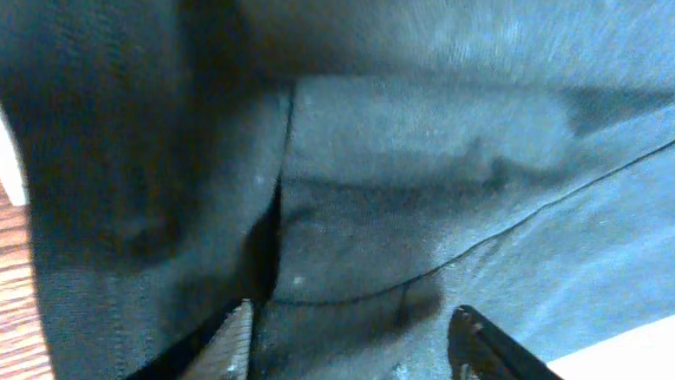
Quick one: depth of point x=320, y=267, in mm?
About 129 mm.
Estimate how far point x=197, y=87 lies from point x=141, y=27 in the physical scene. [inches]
About 0.7 in.
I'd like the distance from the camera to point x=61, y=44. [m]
About 0.091 m.
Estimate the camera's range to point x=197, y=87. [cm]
About 10.2 cm.
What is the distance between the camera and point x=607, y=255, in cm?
About 16.3 cm.
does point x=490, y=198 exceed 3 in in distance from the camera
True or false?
True.
